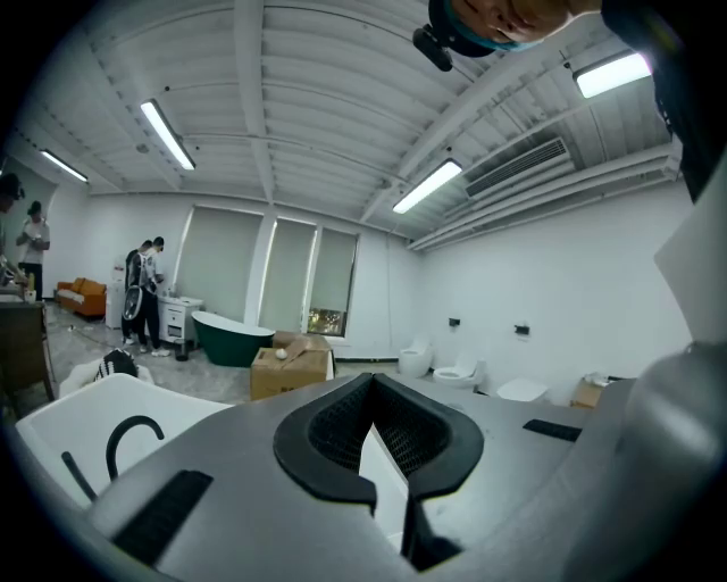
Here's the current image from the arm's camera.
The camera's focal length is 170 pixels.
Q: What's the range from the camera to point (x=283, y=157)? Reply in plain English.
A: Measured from the camera, point (x=283, y=157) is 5.7 ft away.
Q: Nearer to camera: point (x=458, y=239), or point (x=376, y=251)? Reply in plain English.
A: Between point (x=376, y=251) and point (x=458, y=239), the nearer to the camera turns out to be point (x=458, y=239).
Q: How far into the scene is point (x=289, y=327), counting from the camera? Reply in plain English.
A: The z-distance from the camera to point (x=289, y=327) is 9.2 ft.
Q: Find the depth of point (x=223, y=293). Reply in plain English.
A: The estimated depth of point (x=223, y=293) from the camera is 7.9 ft.
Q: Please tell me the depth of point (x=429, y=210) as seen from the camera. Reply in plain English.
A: Relative to the camera, point (x=429, y=210) sits at a depth of 8.7 ft.
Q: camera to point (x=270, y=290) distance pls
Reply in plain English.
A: From the viewpoint of this photo, point (x=270, y=290) is 9.0 ft away.
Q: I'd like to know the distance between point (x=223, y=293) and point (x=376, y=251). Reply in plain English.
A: distance from point (x=223, y=293) to point (x=376, y=251) is roughly 9.6 ft
